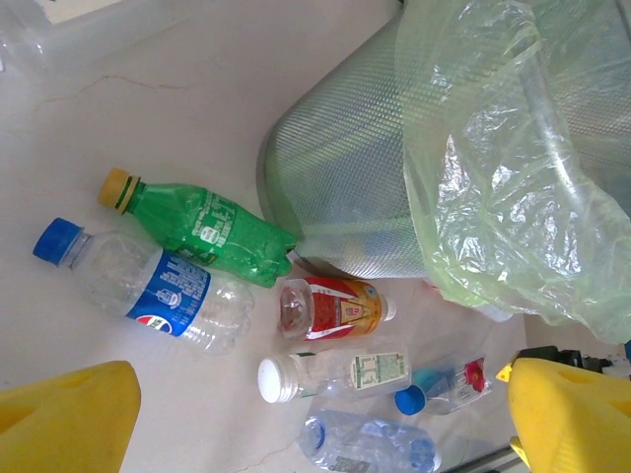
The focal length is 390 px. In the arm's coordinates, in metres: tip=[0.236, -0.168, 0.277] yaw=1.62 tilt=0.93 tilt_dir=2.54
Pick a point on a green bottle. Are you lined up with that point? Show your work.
Green bottle: pixel (200, 226)
Spot straight below the gripper: (103, 349)
Gap right in the image ≈ 0.047 m
Gap up in the image ≈ 0.091 m
Image right, in the arm's axes = (cos(yaw), sin(yaw)) = (cos(1.62), sin(1.62)) = (-0.049, 0.999)
Image up, in the arm's axes = (-sin(yaw), cos(yaw)) = (-0.999, -0.049)
Move = gap right * image right + gap up * image up = 0.047 * (-0.049, 0.999) + 0.091 * (-0.999, -0.049) = (-0.093, 0.042) m
Goal = tip + move = (0.236, -0.168) + (-0.093, 0.042) = (0.143, -0.126) m
Length of the move = sqrt((-0.093)^2 + 0.042^2) = 0.102 m
Lined up (within 0.02 m)? 0.102 >= 0.02, so no
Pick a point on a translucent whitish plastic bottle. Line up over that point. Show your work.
Translucent whitish plastic bottle: pixel (139, 281)
Spot straight below the gripper: (103, 349)
Gap right in the image ≈ 0.007 m
Gap up in the image ≈ 0.047 m
Image right, in the arm's axes = (cos(yaw), sin(yaw)) = (cos(1.62), sin(1.62)) = (-0.049, 0.999)
Image up, in the arm's axes = (-sin(yaw), cos(yaw)) = (-0.999, -0.049)
Move = gap right * image right + gap up * image up = 0.007 * (-0.049, 0.999) + 0.047 * (-0.999, -0.049) = (-0.047, 0.005) m
Goal = tip + move = (0.236, -0.168) + (-0.047, 0.005) = (0.189, -0.163) m
Length of the move = sqrt((-0.047)^2 + 0.005^2) = 0.047 m
Lined up before the move (within 0.02 m)? 0.047 >= 0.02, so no
